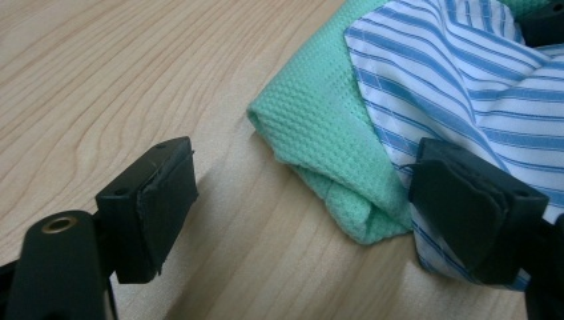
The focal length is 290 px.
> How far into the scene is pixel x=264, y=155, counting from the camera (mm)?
108
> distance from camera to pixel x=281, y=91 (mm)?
91
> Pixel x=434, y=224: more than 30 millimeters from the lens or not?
Yes
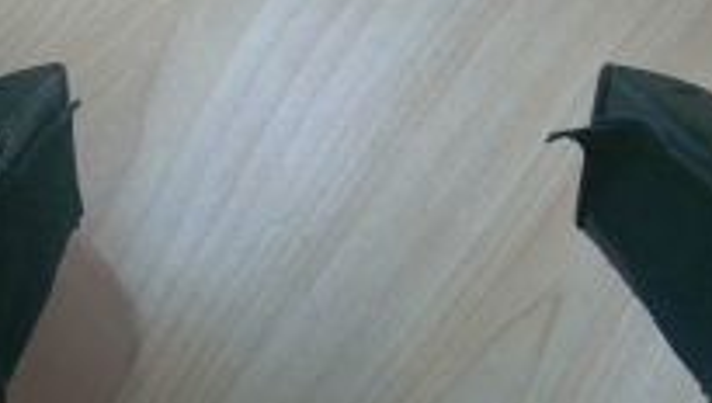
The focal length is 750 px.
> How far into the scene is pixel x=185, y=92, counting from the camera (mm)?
217
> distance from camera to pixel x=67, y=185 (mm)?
97
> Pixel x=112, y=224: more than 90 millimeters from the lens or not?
Yes
